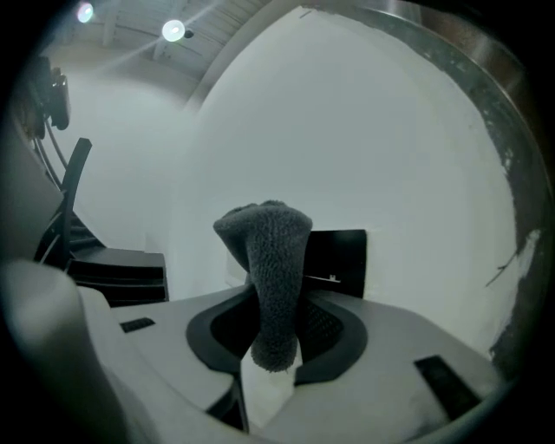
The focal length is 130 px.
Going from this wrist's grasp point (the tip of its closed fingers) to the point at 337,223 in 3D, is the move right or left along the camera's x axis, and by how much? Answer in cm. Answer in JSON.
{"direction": "right", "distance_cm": 5.5}

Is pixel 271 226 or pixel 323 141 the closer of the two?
pixel 271 226

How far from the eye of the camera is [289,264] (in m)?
0.081

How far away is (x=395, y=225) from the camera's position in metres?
0.071

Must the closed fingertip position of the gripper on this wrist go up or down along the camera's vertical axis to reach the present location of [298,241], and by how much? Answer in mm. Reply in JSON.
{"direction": "up", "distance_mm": 37}

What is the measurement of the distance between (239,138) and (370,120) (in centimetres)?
22.3

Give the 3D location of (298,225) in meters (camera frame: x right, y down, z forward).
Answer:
(0.014, 0.005, 0.086)

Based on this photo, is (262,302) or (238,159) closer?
(262,302)

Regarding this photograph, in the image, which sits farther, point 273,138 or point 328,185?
point 273,138

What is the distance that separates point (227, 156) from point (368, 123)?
0.827 feet

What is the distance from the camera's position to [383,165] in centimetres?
7.8

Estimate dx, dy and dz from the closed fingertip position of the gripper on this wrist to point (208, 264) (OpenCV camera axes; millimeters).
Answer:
(-142, 47, 149)

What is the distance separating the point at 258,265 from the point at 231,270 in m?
0.129

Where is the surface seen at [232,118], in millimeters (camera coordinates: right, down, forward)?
(-113, -251, 274)

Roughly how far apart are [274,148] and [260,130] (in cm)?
6.0

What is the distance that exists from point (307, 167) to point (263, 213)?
0.072 meters

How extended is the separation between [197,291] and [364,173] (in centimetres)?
44.0

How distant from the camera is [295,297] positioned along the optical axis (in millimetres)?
81

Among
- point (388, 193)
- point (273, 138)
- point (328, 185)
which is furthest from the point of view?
point (273, 138)

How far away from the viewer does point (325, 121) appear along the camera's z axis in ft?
0.370

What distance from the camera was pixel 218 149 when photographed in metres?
0.293

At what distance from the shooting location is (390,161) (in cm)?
7.4

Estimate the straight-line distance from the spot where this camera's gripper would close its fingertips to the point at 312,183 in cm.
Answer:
9.5

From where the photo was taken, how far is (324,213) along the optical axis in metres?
0.107

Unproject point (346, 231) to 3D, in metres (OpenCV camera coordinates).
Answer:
(0.052, 0.010, 0.091)

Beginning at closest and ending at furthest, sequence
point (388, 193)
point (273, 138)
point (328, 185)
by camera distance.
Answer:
1. point (388, 193)
2. point (328, 185)
3. point (273, 138)

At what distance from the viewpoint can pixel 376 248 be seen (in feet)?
0.255
